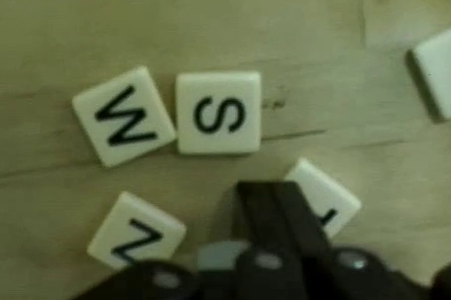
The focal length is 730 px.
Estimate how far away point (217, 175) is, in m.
0.174
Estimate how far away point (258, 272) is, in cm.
12.4
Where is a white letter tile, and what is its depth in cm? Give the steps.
Location: (330, 195)
Edge pixels: (292, 166), (348, 221)
Apparent span = sqrt((348 - 292)**2 + (221 - 166)**2) = 78 px
Physical span ~ 2.0 cm
Distance from the camera = focal length * physical span / apparent span = 730 * 2.0 / 78 = 18.7 cm
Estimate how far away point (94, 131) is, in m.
0.167
